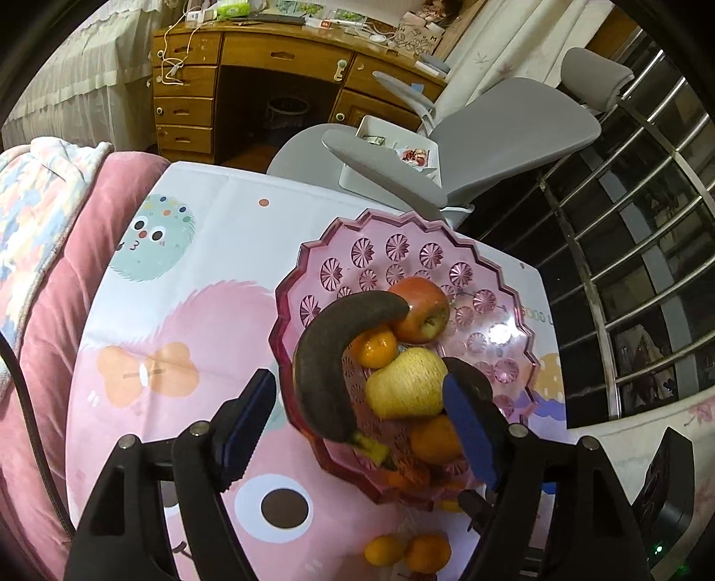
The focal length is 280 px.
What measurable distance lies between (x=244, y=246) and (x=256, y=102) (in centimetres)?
136.5

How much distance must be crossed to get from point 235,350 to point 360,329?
11.6 centimetres

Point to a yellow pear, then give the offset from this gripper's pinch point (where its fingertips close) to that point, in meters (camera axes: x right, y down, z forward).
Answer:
[409, 385], offset (0.039, 0.024, 0.061)

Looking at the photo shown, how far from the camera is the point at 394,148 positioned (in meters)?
0.771

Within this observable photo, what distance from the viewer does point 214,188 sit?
0.287 metres

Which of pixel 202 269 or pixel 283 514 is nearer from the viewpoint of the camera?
pixel 283 514

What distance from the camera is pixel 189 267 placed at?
0.784 feet

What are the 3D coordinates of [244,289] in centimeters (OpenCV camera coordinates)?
(-10.9, -1.3, 25.2)

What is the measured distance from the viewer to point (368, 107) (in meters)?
0.839

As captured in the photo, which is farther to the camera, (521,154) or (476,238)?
(476,238)

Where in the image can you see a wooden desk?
[268,67]

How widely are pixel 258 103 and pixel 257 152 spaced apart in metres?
0.295

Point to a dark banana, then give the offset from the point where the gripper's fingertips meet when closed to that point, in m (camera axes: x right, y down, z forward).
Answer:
[331,353], offset (-0.016, -0.003, 0.042)

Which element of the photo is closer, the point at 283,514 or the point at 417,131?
the point at 283,514

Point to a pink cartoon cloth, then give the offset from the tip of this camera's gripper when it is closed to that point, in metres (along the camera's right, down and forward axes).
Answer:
(188, 322), offset (-0.154, -0.017, 0.089)

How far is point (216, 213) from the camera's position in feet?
0.898

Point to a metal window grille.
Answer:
(626, 224)

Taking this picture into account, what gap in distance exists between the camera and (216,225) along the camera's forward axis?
10.56 inches

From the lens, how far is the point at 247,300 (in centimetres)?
24.9

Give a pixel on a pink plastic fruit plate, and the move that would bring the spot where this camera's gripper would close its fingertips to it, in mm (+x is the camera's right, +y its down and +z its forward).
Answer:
[402,244], offset (49, -97, 152)

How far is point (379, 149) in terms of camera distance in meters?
0.391

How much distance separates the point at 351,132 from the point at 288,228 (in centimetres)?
65.0

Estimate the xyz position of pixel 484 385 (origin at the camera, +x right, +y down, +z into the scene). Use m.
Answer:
(0.114, 0.073, 0.218)
